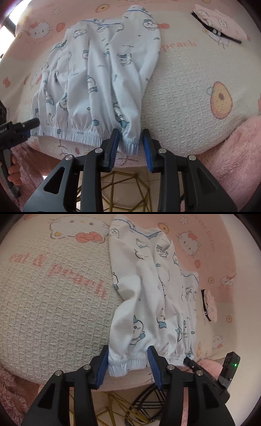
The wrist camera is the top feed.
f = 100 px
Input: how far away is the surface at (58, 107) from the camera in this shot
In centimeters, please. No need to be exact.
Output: Estimated at 12 cm.
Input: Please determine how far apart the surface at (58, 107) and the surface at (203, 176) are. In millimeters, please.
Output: Looks like 189 mm.
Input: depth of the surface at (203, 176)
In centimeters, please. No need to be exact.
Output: Roughly 5 cm.
